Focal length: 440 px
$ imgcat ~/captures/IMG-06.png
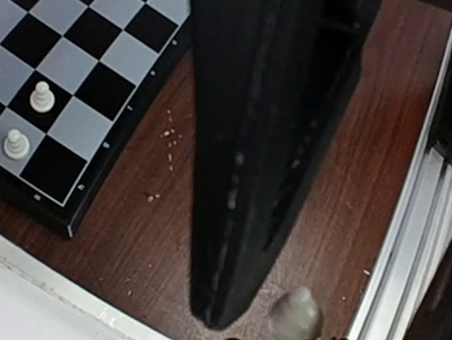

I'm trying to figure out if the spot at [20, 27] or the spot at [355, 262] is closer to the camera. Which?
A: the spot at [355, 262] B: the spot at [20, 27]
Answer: B
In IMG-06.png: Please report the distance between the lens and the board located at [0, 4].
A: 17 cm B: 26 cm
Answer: B
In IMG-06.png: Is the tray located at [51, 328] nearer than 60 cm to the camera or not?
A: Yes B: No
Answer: A
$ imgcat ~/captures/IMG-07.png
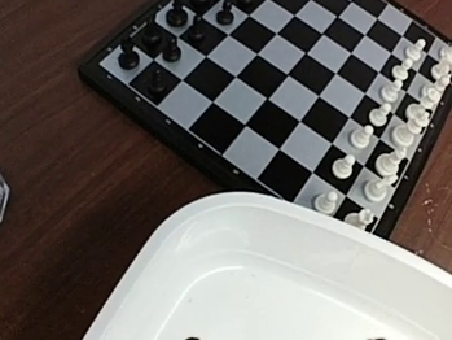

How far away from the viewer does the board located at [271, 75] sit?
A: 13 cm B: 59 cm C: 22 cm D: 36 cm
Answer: D
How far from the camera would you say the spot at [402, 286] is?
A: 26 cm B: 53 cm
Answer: A
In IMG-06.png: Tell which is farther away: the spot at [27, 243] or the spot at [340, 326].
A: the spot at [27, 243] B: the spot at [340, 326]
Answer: B
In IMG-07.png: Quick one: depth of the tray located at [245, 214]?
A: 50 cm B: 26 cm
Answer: B
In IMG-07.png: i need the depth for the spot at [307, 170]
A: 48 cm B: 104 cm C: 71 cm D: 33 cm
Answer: D
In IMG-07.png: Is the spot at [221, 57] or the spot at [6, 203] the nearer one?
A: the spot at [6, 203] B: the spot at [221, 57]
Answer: A
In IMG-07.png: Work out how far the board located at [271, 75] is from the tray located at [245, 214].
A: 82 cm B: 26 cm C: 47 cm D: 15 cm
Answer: D
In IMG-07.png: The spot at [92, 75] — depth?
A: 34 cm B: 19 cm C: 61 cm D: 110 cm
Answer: A
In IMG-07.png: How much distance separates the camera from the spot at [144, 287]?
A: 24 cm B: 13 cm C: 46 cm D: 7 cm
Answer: A
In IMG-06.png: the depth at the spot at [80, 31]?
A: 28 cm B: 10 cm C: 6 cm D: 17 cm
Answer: A
